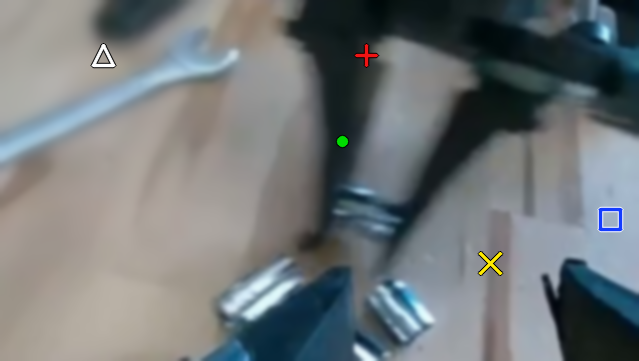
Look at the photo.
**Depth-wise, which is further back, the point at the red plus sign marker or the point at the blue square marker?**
The point at the blue square marker.

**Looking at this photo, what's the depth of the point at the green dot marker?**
18.8cm.

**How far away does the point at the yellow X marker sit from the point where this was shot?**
21.1cm.

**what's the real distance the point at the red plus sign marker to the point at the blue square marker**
13.2cm.

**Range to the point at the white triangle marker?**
25.9cm.

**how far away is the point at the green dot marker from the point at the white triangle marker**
12.9cm.

